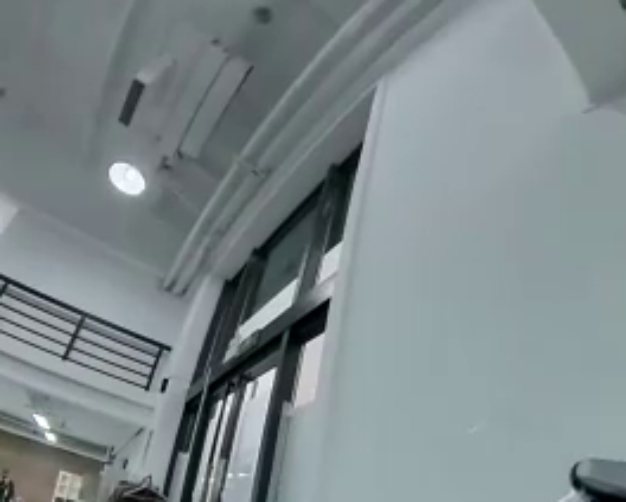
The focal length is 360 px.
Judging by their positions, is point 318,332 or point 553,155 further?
point 318,332

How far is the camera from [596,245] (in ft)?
2.107

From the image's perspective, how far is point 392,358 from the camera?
1008mm

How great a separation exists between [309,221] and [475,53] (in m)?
2.518

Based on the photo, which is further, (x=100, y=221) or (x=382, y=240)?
(x=100, y=221)

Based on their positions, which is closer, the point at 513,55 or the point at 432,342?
the point at 432,342

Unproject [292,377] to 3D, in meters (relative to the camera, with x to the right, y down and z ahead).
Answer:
(-0.153, 0.807, 2.255)

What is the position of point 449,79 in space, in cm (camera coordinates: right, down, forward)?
(69.2, -98.8, 192.3)

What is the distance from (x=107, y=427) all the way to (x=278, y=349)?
5.610 m

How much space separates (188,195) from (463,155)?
495.9 cm

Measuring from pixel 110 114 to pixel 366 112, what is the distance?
11.413ft

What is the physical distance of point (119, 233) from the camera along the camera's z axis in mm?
6045

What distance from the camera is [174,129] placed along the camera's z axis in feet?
15.407

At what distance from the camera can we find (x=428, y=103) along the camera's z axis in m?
1.952

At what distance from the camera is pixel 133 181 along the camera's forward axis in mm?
4924

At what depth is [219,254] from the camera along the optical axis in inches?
203.26

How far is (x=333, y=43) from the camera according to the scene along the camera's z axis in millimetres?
3247

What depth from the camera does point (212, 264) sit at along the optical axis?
5.316 m

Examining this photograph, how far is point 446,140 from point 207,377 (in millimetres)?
3224

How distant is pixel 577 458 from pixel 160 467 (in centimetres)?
449.1

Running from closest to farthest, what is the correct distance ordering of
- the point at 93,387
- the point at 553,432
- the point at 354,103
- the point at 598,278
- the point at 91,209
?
1. the point at 553,432
2. the point at 598,278
3. the point at 354,103
4. the point at 93,387
5. the point at 91,209

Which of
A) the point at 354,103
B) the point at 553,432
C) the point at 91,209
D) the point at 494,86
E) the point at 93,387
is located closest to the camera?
the point at 553,432

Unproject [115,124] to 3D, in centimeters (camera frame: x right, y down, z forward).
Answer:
(-262.8, -177.8, 486.2)
